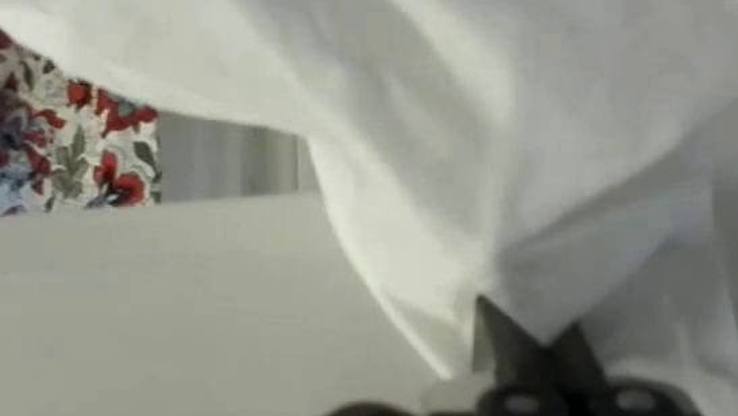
Looking at point (x=29, y=273) and the napkin at (x=414, y=10), the one further back is point (x=29, y=273).
Of point (x=551, y=327) and point (x=324, y=218), the camera is closer to point (x=551, y=327).
The photo places point (x=555, y=26) at a depth of 17 cm.
